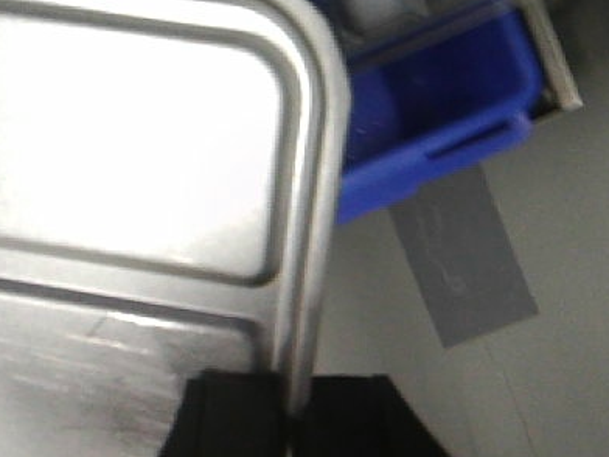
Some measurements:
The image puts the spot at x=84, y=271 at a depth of 116 millimetres.
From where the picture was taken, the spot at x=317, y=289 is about 108 millimetres away.
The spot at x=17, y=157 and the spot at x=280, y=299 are 43 millimetres apart.
